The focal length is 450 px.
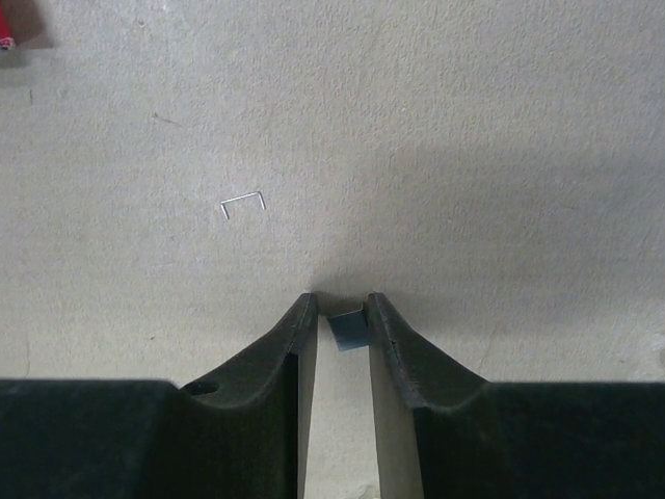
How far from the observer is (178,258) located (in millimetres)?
150

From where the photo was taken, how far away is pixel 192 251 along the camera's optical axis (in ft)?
0.486

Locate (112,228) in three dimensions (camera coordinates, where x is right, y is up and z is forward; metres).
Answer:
(-0.070, 0.007, 0.146)

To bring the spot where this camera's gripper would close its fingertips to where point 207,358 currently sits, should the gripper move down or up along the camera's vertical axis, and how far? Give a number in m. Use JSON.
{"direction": "down", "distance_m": 0.022}

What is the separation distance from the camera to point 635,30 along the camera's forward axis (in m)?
0.113

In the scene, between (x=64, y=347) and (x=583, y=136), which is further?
(x=64, y=347)

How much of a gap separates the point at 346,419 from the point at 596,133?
0.132 metres

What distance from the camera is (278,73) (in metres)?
0.123

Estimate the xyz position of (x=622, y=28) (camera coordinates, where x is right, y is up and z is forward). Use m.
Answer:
(0.074, 0.057, 0.113)

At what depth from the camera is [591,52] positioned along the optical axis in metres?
0.116

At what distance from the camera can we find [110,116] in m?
0.131

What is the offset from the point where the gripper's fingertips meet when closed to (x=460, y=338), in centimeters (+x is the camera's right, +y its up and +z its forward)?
(4.2, -1.3, 0.7)

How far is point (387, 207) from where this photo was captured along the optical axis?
5.42 inches

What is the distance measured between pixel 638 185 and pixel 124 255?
162mm

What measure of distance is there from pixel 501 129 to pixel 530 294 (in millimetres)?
56

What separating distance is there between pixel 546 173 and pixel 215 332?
0.120 meters

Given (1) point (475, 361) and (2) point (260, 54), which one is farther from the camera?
(1) point (475, 361)

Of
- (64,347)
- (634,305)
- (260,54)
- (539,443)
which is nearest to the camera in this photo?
(539,443)

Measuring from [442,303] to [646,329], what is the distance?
7.2cm

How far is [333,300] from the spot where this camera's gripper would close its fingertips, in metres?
0.005

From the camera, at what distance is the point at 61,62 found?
12.6 centimetres

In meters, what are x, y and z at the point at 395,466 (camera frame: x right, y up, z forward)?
(0.011, -0.038, 0.079)

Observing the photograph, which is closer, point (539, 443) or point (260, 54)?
point (539, 443)

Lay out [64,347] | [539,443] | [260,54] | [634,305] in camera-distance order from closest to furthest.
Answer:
1. [539,443]
2. [260,54]
3. [634,305]
4. [64,347]

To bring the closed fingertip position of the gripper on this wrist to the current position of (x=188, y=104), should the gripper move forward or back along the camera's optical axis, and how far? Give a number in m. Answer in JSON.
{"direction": "back", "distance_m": 0.021}

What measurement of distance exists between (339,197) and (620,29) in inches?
3.38

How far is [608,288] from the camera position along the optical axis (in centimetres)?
14.4
